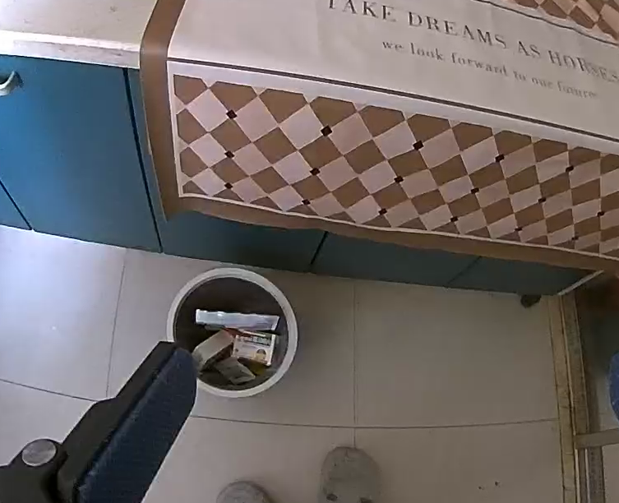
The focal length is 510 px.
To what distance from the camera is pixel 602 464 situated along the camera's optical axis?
3.826 ft

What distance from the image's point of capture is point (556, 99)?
1.969ft

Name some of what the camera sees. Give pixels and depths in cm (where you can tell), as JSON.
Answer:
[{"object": "round white trash bin", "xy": [235, 330]}, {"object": "pale floor tiles", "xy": [436, 363], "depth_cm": 127.3}, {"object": "checked cloth", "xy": [436, 68], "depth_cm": 57.5}, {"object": "blue cabinets", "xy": [10, 142], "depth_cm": 73.9}]

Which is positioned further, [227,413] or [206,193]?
[227,413]

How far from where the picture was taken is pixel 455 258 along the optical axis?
1.109 m

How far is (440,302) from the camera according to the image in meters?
1.344

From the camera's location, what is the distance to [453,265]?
1149 mm

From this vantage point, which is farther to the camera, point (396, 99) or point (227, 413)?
point (227, 413)

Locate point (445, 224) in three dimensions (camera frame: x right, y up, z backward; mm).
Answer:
(220, 42, -793)

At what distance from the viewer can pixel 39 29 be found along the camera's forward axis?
1.649 feet

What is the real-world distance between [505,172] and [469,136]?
100 millimetres

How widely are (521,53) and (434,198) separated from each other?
252 mm

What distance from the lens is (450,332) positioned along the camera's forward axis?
131.4cm

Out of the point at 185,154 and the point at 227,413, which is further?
the point at 227,413

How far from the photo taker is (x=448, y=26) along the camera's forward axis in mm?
612

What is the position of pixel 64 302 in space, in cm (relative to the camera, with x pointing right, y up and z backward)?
(-64.6, -14.5, -120.8)

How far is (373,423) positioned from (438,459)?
19.5 centimetres

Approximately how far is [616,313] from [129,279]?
1.307 metres
